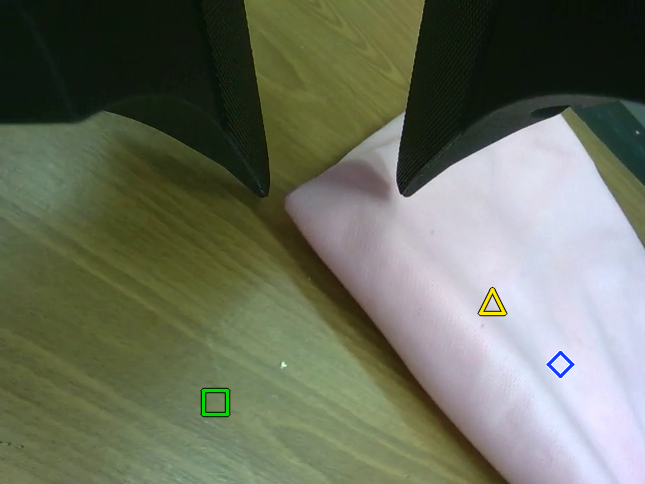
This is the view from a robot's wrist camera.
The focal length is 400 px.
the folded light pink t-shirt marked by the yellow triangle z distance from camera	162mm
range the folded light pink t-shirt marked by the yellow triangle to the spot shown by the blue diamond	45mm
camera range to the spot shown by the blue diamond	170mm
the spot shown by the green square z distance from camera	120mm
